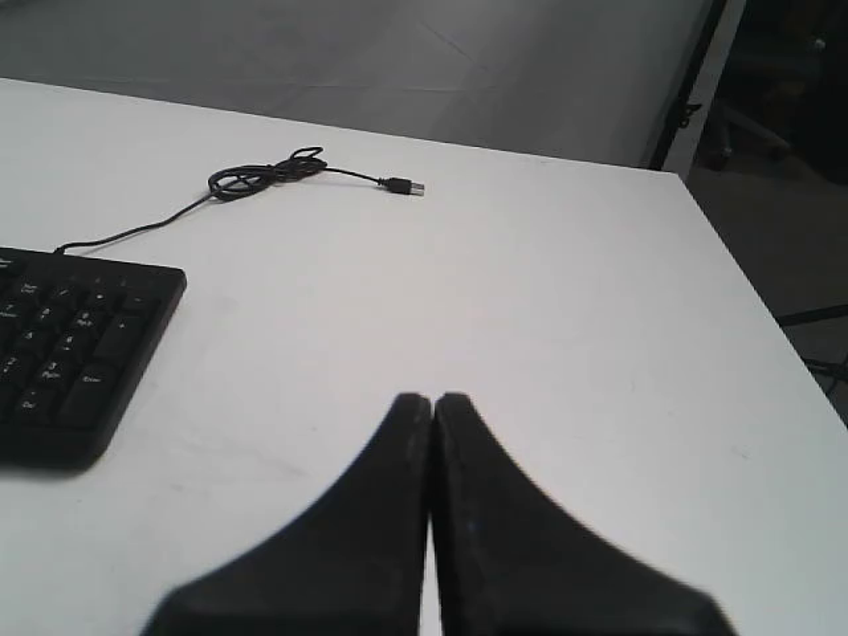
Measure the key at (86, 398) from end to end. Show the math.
Actual size: about 3.4 cm
Opposite edges: (71, 427), (104, 366)
Size in the image = sqrt((104 - 71)^2 + (427 - 366)^2) = 69 px
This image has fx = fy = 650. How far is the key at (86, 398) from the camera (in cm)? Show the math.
Depth = focal length * actual size / size in the image = 650 * 3.4 / 69 = 32.0 cm
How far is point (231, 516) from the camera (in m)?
0.285
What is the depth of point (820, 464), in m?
0.367
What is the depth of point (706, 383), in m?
0.411
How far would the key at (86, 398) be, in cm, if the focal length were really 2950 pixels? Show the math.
Depth = focal length * actual size / size in the image = 2950 * 3.4 / 69 = 145.4 cm
